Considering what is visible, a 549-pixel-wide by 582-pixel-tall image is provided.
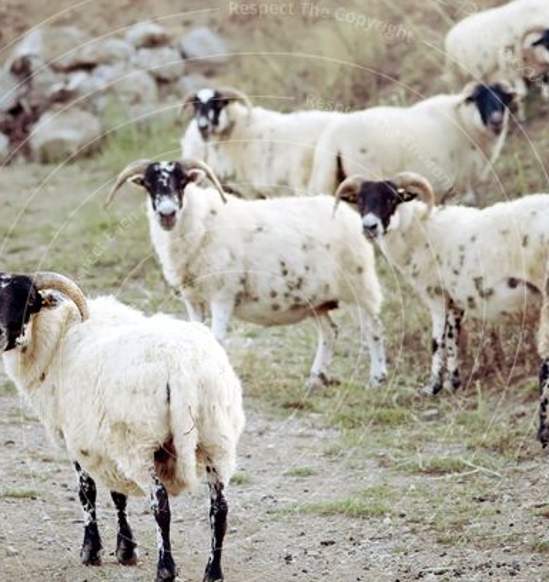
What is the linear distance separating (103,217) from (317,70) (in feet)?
15.2

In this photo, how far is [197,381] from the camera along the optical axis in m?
7.95

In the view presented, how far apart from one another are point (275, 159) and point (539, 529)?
807cm

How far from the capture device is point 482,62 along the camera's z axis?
18.7m

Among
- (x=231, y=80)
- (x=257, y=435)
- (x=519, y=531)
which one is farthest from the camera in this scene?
(x=231, y=80)

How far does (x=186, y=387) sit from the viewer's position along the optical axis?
7882mm

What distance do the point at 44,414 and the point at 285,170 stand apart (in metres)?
7.90

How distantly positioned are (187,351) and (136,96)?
14.7 metres

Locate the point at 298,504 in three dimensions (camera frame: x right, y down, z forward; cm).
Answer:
(17, 148, 1000)

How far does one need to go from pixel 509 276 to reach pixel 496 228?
0.42m

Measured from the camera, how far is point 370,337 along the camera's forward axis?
41.7 ft

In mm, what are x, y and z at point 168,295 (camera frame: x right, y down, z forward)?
(-1090, 52, 14920)

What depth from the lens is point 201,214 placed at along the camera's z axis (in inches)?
497

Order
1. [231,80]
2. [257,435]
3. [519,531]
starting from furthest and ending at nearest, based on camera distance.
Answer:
[231,80] → [257,435] → [519,531]

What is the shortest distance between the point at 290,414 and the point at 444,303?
5.29 feet

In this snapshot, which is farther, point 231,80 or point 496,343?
point 231,80

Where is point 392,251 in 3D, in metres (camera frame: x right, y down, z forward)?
(1.00, -0.33, 12.35)

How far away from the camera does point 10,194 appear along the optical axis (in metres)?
19.9

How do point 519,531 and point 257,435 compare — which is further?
point 257,435

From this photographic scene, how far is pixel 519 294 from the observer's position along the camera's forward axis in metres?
11.6

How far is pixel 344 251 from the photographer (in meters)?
12.6

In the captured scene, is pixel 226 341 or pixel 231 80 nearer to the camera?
pixel 226 341

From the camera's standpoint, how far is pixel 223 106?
1630cm
